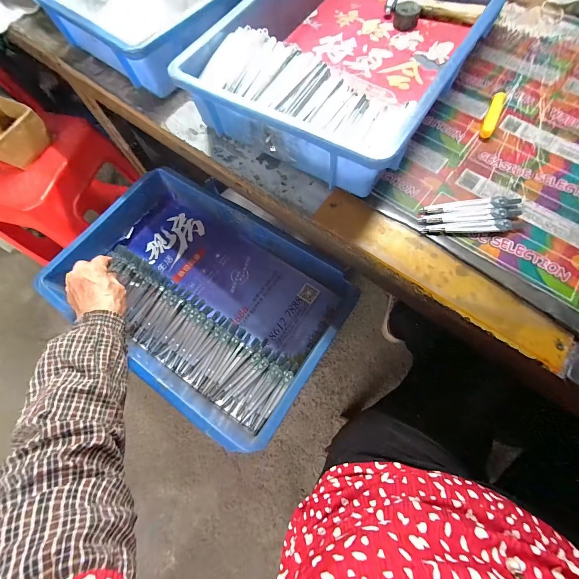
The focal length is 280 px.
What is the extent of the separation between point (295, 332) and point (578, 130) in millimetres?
469

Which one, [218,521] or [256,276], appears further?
[218,521]

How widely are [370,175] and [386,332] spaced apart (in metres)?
0.719

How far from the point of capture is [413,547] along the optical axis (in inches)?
8.56

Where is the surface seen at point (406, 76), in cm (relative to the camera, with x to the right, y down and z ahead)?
(16.9, -30.9, 41.0)

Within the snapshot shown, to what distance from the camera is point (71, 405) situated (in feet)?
0.930

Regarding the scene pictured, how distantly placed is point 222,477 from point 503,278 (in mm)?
869

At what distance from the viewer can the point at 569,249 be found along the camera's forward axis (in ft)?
1.005

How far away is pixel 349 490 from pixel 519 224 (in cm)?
37.1

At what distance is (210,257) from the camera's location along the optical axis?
518mm

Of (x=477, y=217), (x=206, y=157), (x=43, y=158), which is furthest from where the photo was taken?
(x=43, y=158)

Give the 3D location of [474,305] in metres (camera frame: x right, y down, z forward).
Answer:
(0.189, 0.016, 0.288)

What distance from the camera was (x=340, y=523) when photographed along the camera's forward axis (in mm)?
292

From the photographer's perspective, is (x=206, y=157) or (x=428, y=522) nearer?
(x=428, y=522)

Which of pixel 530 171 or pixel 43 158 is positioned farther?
pixel 43 158

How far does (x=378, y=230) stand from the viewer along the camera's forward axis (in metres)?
0.328

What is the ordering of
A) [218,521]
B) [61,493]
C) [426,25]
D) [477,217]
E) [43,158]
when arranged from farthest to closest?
1. [218,521]
2. [43,158]
3. [426,25]
4. [477,217]
5. [61,493]

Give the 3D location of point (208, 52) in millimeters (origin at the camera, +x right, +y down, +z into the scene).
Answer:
(-101, -295, 352)

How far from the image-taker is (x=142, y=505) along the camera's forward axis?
0.779 meters

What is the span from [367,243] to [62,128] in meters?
0.787

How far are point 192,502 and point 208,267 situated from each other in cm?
70.8

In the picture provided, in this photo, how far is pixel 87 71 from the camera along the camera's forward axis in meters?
0.474

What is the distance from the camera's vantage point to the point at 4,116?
2.115 feet
